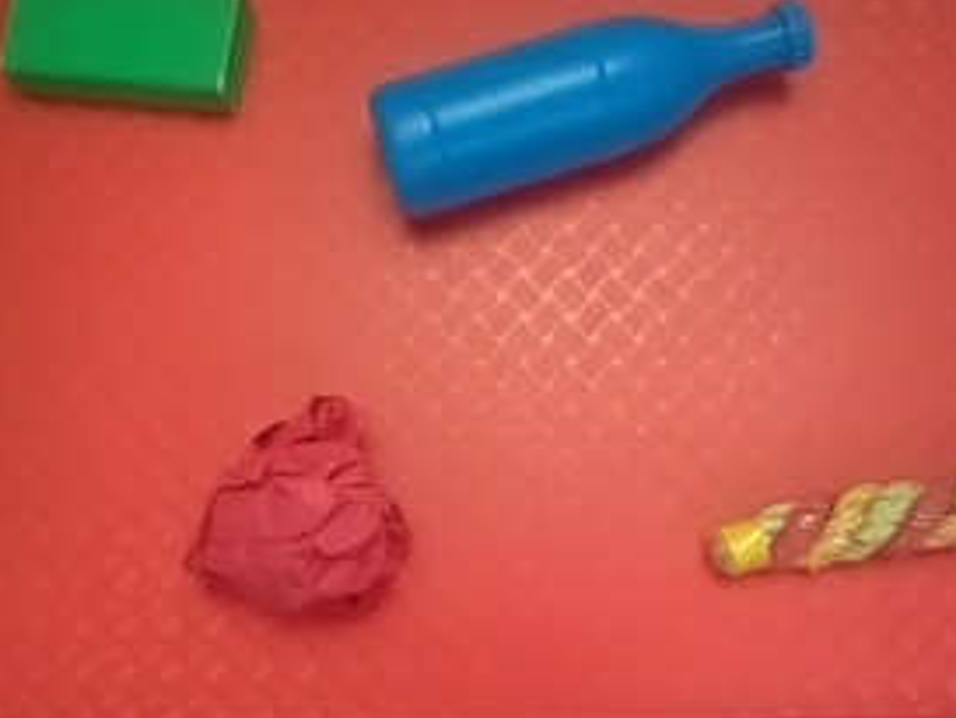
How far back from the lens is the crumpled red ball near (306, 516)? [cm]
24.9 cm
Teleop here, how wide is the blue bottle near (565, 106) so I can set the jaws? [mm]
31 mm
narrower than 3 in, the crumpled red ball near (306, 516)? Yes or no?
Yes
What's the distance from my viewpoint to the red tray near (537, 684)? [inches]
11.2 in
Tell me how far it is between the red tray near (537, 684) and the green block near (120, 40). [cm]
19.0 cm
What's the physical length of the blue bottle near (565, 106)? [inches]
4.2 in
